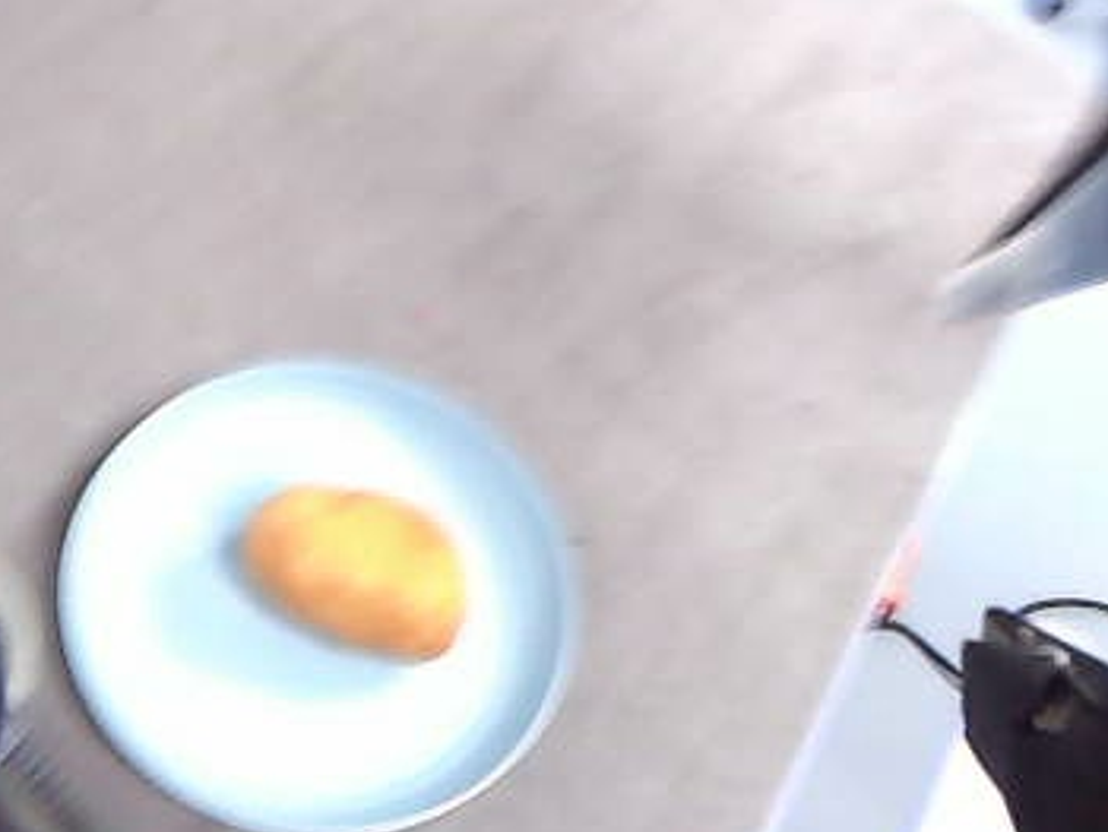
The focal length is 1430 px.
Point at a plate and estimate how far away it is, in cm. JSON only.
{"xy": [188, 703], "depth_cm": 53.2}
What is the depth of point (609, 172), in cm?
75.0
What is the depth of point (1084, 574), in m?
1.480
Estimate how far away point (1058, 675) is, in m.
0.098
